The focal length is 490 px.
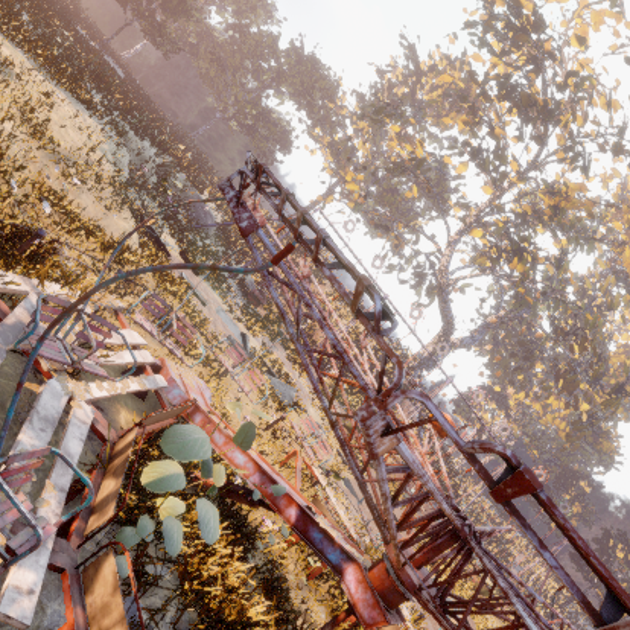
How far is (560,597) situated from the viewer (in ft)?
176

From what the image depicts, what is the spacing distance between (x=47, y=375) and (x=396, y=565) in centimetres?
460

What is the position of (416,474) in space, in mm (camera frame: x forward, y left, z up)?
(2886, -597, -931)

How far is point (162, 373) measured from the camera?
340 inches

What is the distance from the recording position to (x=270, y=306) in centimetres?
2940

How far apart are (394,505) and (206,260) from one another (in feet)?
71.3

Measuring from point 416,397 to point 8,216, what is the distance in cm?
925

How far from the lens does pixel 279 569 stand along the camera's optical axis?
322 inches

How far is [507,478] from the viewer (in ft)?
5.47

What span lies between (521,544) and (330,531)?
62.0 meters

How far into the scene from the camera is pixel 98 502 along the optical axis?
190 inches

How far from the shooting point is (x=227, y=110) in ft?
192

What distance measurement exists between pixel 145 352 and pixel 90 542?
10.8 feet

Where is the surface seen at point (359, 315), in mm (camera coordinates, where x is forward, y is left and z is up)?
(2228, -207, -1)

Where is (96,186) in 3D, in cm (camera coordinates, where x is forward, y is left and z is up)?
(1339, 601, 356)

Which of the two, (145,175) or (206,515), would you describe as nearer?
(206,515)

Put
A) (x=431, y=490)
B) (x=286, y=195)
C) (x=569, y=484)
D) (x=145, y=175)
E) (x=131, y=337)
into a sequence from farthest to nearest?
(x=569, y=484) > (x=145, y=175) > (x=131, y=337) > (x=431, y=490) > (x=286, y=195)

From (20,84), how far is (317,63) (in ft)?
162

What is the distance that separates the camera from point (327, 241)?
2493 mm

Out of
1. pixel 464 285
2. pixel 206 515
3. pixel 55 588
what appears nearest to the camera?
pixel 206 515

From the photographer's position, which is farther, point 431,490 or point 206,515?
point 206,515

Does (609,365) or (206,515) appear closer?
(206,515)

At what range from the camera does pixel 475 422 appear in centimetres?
6454
